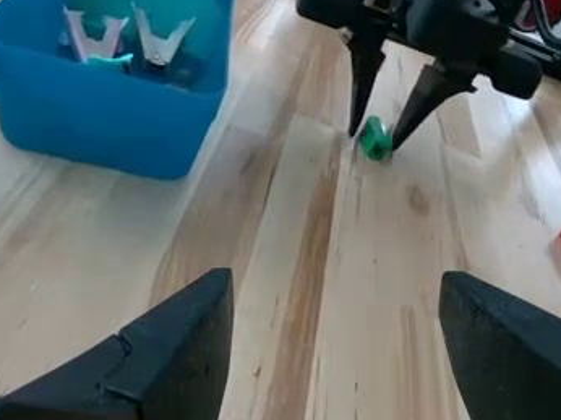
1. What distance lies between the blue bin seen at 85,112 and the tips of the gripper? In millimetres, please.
218 mm.
